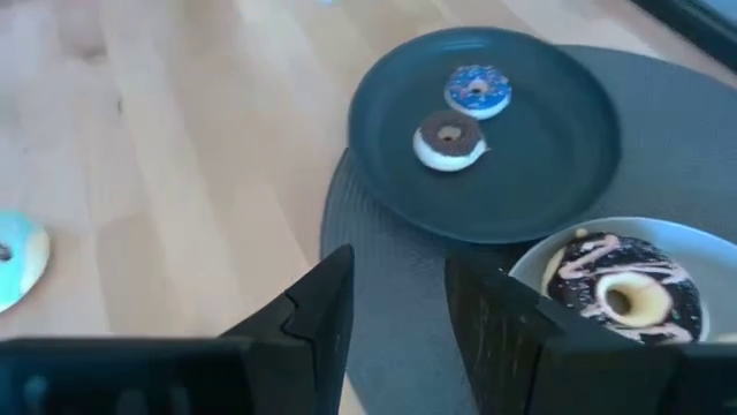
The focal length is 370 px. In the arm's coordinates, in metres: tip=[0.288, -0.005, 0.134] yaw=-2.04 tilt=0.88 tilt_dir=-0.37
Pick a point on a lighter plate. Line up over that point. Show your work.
Lighter plate: pixel (703, 256)
Going straight down, the gripper lands at: (410, 349)
Gap right in the image ≈ 0.183 m
Gap up in the image ≈ 0.049 m
Image right, in the arm's axes = (cos(yaw), sin(yaw)) = (cos(-2.04), sin(-2.04)) = (-0.452, -0.892)
Image up, in the arm's axes = (-sin(yaw), cos(yaw)) = (0.892, -0.452)
Move = gap right * image right + gap up * image up = 0.183 * (-0.452, -0.892) + 0.049 * (0.892, -0.452) = (-0.039, -0.185) m
Goal = tip + move = (0.288, -0.005) + (-0.039, -0.185) = (0.249, -0.190) m
Length of the move = sqrt((-0.039)^2 + (-0.185)^2) = 0.189 m
Lined up already (within 0.02 m)? 0.189 >= 0.02, so no
